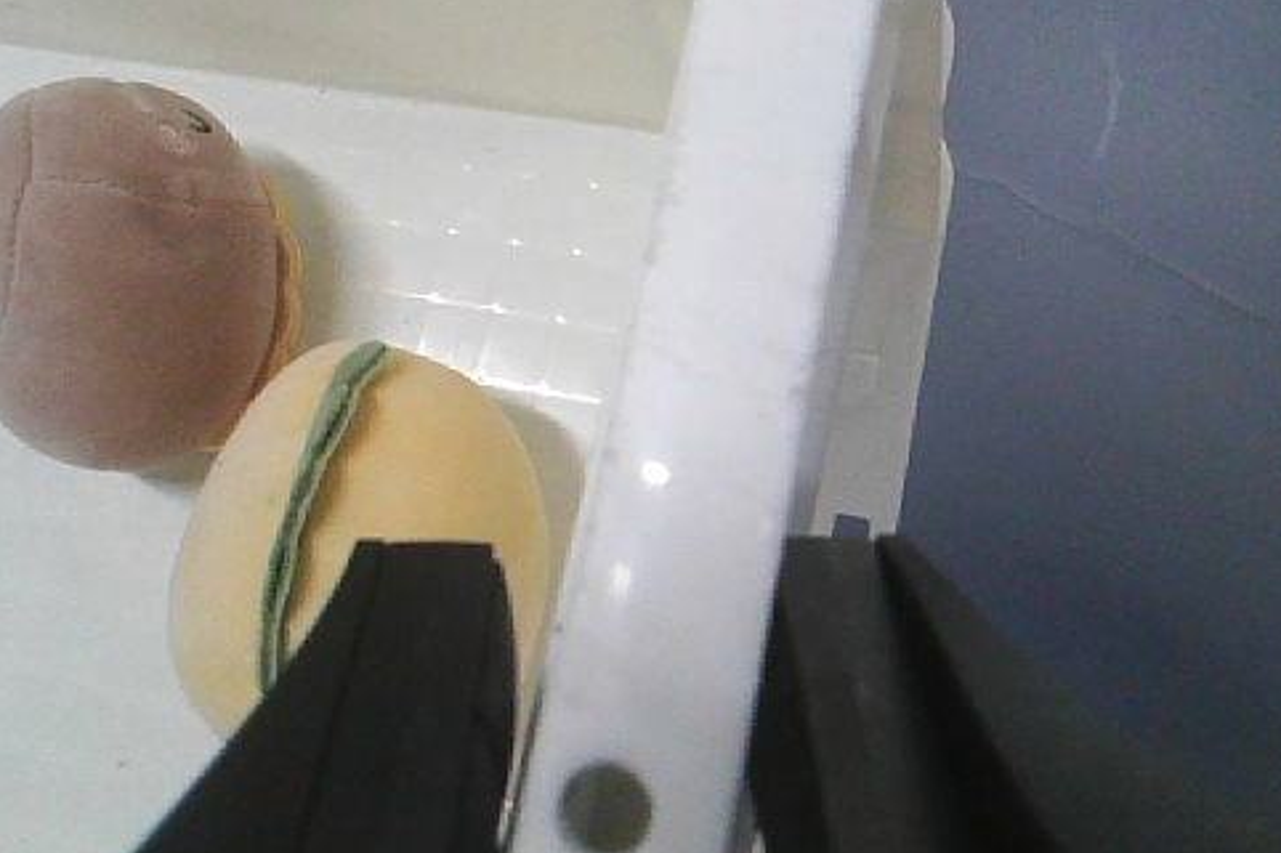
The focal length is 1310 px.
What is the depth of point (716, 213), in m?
0.10
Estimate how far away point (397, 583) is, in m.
0.10
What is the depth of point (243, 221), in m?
0.31
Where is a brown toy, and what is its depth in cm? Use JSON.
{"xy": [118, 256], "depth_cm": 29.0}
